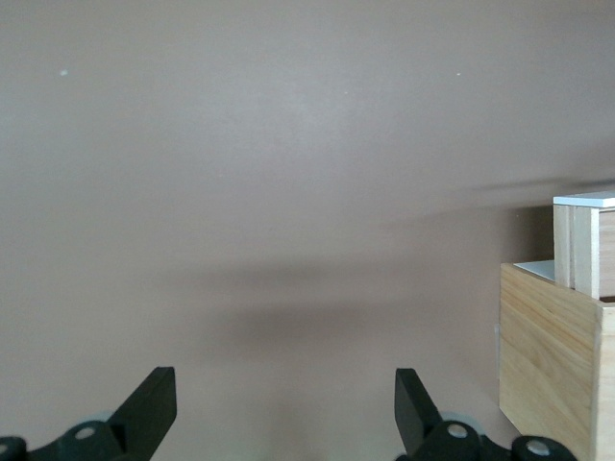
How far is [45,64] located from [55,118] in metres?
0.07

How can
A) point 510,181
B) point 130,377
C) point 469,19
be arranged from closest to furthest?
point 469,19 → point 510,181 → point 130,377

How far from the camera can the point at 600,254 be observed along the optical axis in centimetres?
41.7

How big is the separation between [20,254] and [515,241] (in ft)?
2.51

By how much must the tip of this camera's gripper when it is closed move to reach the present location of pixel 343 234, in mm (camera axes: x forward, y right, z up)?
(408, 61, 62)

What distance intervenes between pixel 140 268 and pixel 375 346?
39.1cm

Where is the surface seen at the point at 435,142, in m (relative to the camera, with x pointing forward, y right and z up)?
(0.552, 0.186, 0.137)

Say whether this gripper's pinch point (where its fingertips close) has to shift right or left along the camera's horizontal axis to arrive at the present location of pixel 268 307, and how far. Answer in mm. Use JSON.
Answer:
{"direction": "left", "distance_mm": 56}

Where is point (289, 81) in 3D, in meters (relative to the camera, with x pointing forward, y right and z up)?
(0.530, -0.030, 0.219)

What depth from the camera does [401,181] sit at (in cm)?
56.1

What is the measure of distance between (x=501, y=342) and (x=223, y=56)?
0.62 metres

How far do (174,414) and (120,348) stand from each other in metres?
0.52

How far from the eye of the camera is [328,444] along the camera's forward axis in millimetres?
635

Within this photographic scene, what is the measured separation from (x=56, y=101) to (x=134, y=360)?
40.8cm

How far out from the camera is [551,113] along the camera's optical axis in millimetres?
550

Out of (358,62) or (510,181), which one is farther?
(510,181)

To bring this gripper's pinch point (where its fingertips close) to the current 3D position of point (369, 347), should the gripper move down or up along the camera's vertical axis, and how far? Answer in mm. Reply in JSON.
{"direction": "down", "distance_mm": 121}

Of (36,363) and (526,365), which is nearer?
(526,365)

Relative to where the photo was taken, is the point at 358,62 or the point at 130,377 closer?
the point at 358,62

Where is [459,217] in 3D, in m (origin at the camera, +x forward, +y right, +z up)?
(0.573, 0.230, 0.026)

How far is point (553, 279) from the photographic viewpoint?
498 millimetres

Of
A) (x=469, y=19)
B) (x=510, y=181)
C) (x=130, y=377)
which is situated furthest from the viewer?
(x=130, y=377)

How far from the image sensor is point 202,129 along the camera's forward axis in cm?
53.8

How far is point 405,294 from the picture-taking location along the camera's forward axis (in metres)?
0.59

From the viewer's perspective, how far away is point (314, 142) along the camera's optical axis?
0.55 meters

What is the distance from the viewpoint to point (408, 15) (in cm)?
51.9

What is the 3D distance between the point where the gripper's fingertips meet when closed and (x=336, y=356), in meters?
0.47
